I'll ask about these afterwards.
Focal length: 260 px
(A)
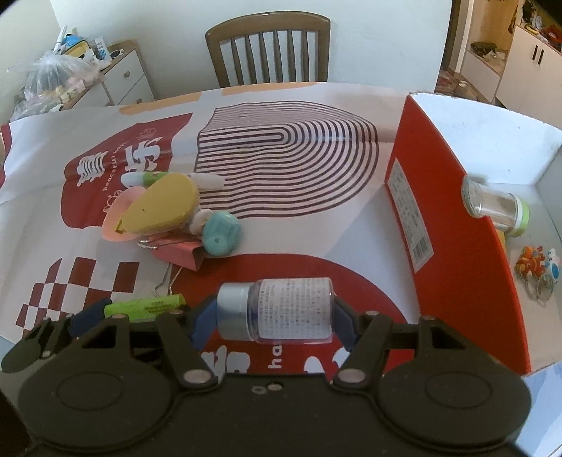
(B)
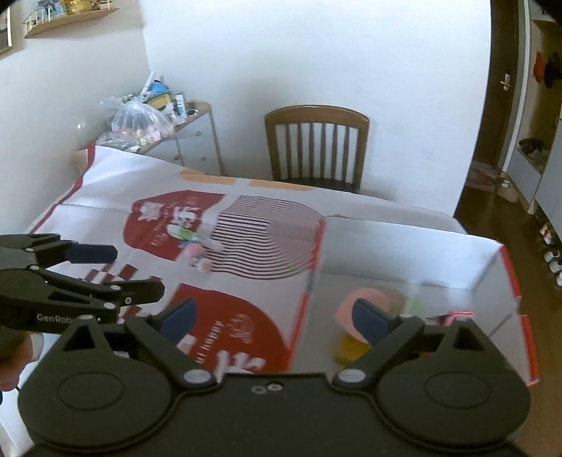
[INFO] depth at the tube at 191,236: 471 millimeters
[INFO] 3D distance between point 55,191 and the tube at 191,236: 782 millimeters
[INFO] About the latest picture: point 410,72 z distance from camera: 788 millimeters
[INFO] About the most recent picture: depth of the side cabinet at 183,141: 1031 millimeters
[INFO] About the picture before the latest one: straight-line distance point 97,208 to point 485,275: 383 millimeters
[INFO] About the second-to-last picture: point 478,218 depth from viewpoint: 111 millimeters
